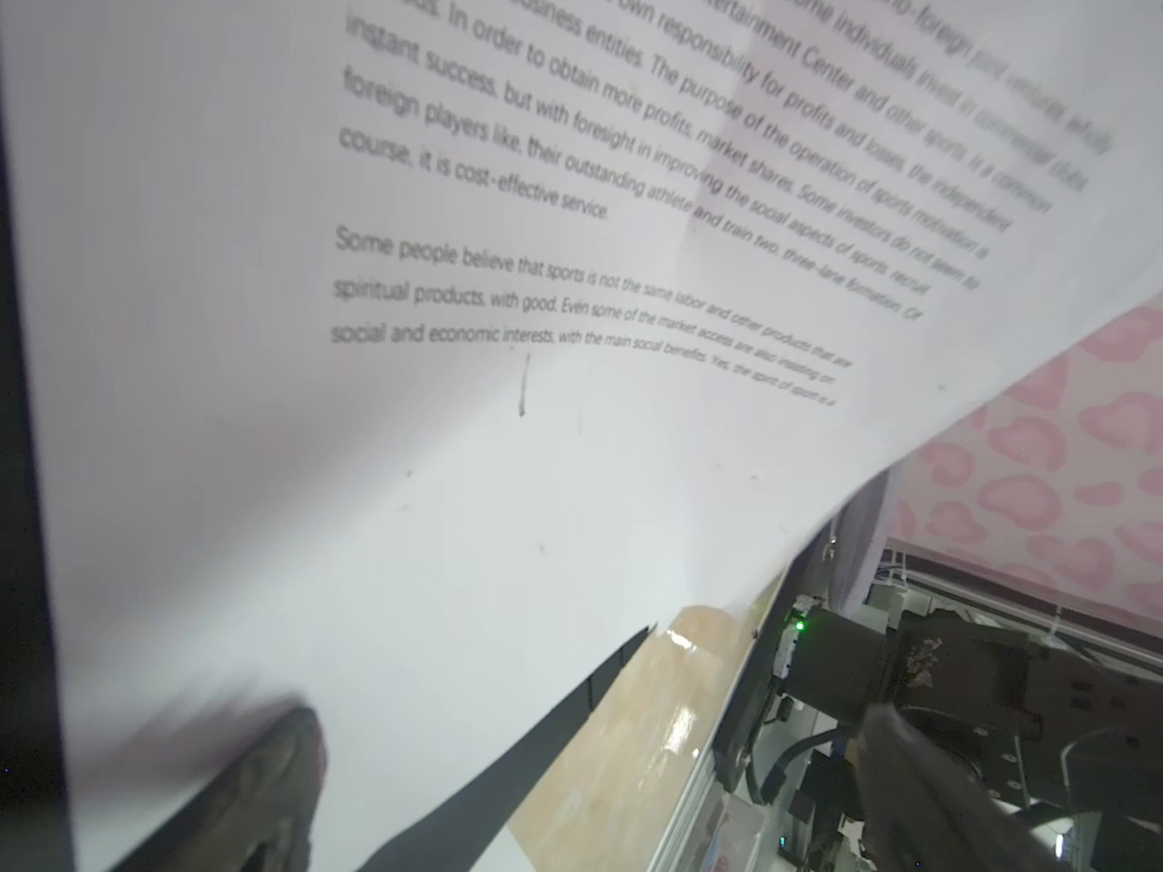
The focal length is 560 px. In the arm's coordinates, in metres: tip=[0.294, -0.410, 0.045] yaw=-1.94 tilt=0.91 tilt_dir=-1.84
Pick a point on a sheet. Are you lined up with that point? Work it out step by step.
Sheet: pixel (529, 245)
Spot straight below the gripper: (438, 642)
Error right in the image ≈ 0.023 m
Error up in the image ≈ 0.072 m
Image right, in the arm's axes = (cos(yaw), sin(yaw)) = (cos(-1.94), sin(-1.94)) = (-0.361, -0.933)
Image up, in the arm's axes = (-sin(yaw), cos(yaw)) = (0.933, -0.361)
Move = error right × image right + error up × image up = 0.023 × (-0.361, -0.933) + 0.072 × (0.933, -0.361) = (0.059, -0.047) m
Goal = tip + move = (0.294, -0.410) + (0.059, -0.047) = (0.353, -0.457) m
Distance to move = √(0.059² + (-0.047)²) = 0.075 m
Lined up (within 0.02 m)? 0.075 ≥ 0.02, so no
